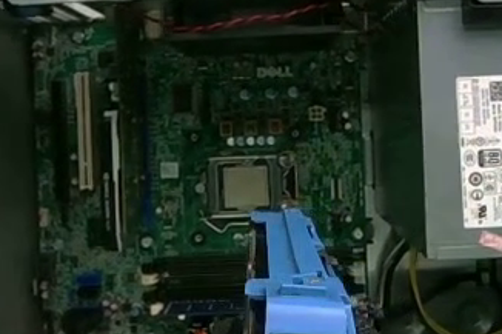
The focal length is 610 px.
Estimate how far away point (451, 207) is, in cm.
31.0
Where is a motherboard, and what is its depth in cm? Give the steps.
Location: (167, 137)
Edges: (39, 187), (364, 179)
Size in pixels = √((364 − 39)² + (187 − 179)²) = 325 px
Actual size ≈ 24.1 cm
Distance from the camera = focal length × actual size ÷ size in pixels = 610 × 24.1 ÷ 325 = 45.2 cm
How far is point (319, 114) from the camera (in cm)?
44.2
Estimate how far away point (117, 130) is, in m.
0.383
